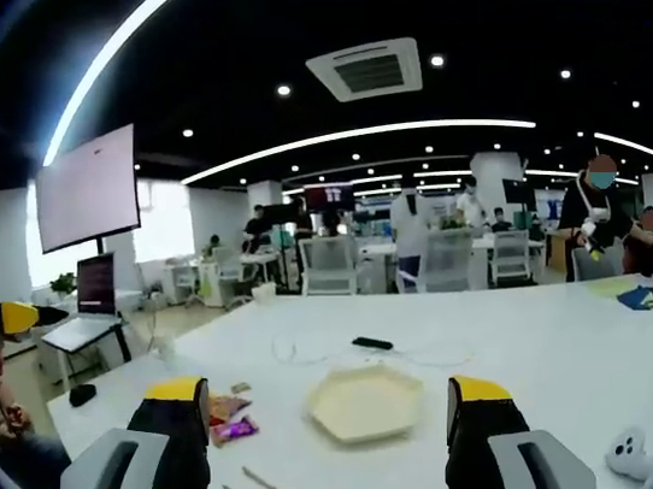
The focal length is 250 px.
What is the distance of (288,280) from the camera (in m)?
4.464

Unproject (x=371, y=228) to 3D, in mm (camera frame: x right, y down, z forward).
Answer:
(901, -329, 5053)

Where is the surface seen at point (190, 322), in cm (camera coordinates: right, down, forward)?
(-199.2, 110.7, 324.2)

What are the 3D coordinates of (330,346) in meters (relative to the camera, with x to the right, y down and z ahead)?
(0.012, 0.282, 0.669)

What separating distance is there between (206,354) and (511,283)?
2960 mm

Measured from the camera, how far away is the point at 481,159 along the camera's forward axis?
15.669 feet

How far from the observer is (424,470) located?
0.221m

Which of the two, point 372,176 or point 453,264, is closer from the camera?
point 453,264

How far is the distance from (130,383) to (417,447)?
67.9cm

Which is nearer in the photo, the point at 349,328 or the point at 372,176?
the point at 349,328

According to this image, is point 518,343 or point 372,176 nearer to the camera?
point 518,343

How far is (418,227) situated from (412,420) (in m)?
2.203

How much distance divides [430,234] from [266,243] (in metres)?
3.875

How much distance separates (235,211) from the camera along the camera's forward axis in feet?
21.116

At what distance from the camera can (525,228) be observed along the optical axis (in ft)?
9.184

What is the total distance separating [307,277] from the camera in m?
2.342

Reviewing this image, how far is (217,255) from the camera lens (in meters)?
3.784

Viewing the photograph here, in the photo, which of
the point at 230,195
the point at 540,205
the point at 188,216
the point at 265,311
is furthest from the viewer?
the point at 230,195

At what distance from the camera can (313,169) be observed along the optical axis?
215.20 inches

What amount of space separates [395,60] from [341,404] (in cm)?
243.0

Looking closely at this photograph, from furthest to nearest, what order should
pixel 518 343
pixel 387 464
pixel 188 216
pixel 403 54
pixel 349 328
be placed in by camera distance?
pixel 188 216 → pixel 403 54 → pixel 349 328 → pixel 518 343 → pixel 387 464

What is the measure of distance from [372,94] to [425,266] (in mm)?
1949

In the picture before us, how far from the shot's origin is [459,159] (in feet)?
16.480
